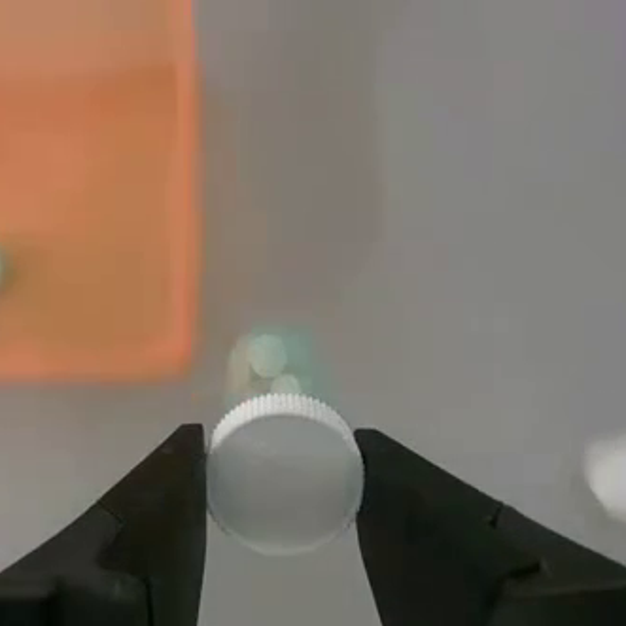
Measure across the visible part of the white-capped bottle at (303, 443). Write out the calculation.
Actual size ≈ 2.2 cm
Edge pixels: (210, 443), (354, 443)
Apparent size = 354 − 210 = 144 px
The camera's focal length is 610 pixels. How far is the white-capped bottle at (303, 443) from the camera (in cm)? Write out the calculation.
Depth = focal length × actual size / apparent size = 610 × 2.2 / 144 = 9.3 cm
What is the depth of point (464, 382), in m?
0.264
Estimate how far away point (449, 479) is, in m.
0.084
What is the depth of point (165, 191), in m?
0.302
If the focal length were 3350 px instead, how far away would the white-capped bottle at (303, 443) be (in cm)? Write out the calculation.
Depth = focal length × actual size / apparent size = 3350 × 2.2 / 144 = 51.2 cm
